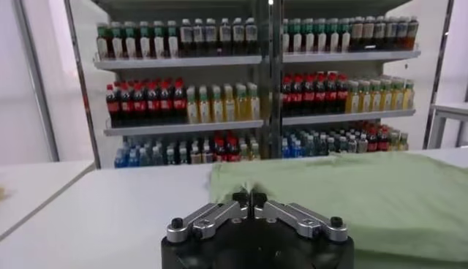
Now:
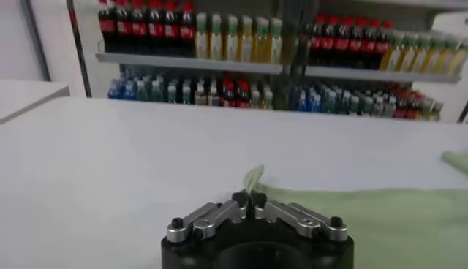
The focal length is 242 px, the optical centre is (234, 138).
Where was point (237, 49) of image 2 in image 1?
[222, 111]
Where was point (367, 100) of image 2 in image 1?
[341, 139]
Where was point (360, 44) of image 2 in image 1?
[324, 95]
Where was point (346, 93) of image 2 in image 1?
[322, 135]
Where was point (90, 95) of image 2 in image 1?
[99, 167]
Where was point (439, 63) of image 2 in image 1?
[393, 101]
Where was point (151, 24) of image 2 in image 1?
[149, 101]
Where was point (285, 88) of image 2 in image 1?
[269, 138]
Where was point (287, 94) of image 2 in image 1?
[272, 143]
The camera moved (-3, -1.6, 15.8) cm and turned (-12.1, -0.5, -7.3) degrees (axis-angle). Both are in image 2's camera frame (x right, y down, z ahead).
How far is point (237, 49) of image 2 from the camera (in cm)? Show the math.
In image 1: (222, 111)
Lens distortion: small
Without the rotation = (222, 111) rotated by (12.1, 0.5, 7.3) degrees = (231, 56)
Parallax in y = 56 - 49 = 7 px, too small to triangulate
Depth by eye: about 116.2 cm
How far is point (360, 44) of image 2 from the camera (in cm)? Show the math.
In image 1: (324, 95)
Lens distortion: small
Without the rotation = (324, 95) rotated by (12.1, 0.5, 7.3) degrees = (340, 52)
Parallax in x = 340 - 360 = -20 px
Pixels from centre = 340 - 234 = 106 px
Depth = (focal length * move right - pixels from centre * move ahead) / parallax = (242 * (-3) - 106 * 15.8) / (-20) = (-726 - 1674.8) / (-20) = -2400.8 / (-20) = 120.0 cm
